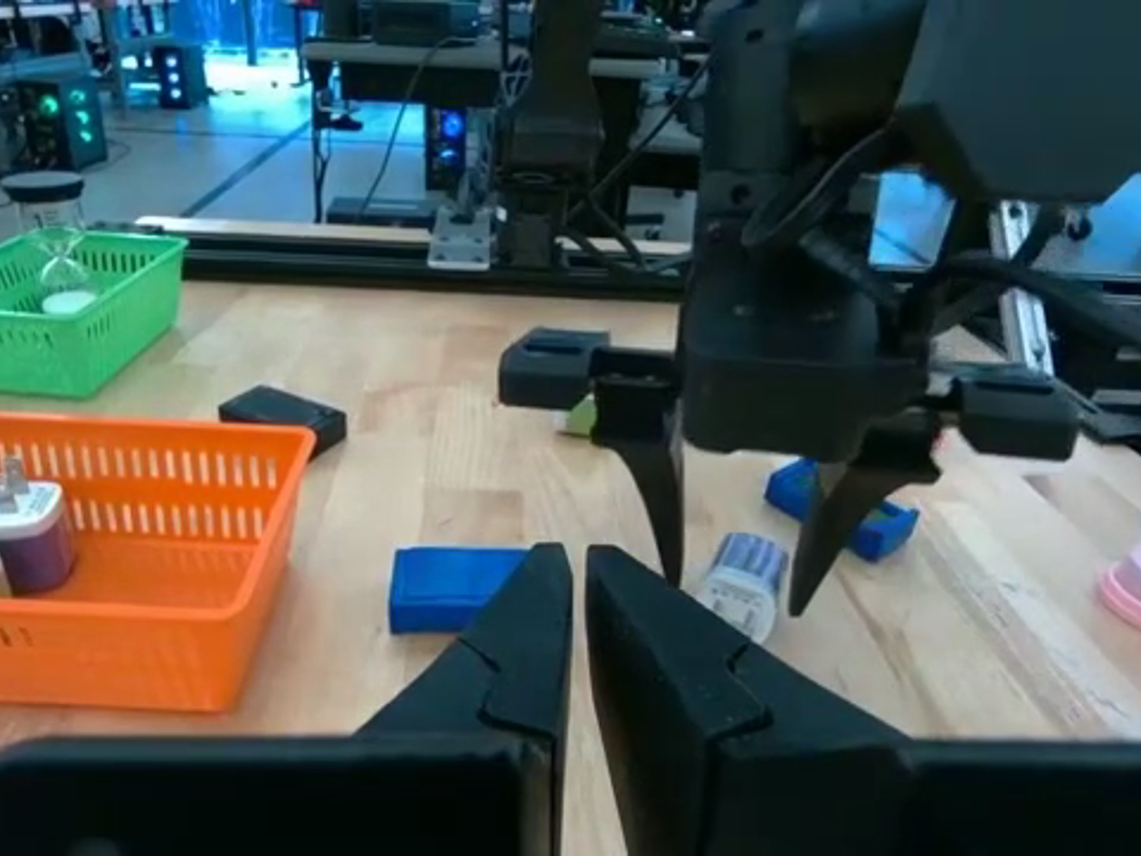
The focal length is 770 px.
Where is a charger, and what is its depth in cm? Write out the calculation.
Pixel: (740, 578)
Opposite edges: (715, 566), (779, 598)
Size in the image = sqrt((779 - 715)^2 + (598 - 566)^2) = 72 px
Physical size ≈ 2.5 cm
Distance = focal length * physical size / size in the image = 770 * 2.5 / 72 = 26.7 cm
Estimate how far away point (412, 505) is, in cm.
37.0
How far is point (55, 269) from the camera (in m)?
0.492
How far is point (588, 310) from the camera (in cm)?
60.2
